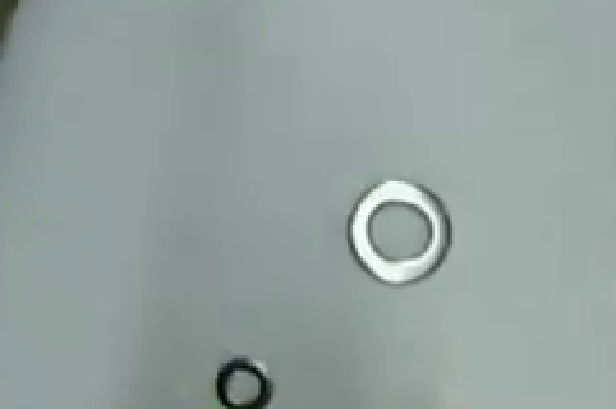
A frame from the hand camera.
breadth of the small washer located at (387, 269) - 3 cm.
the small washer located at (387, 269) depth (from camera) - 18 cm.
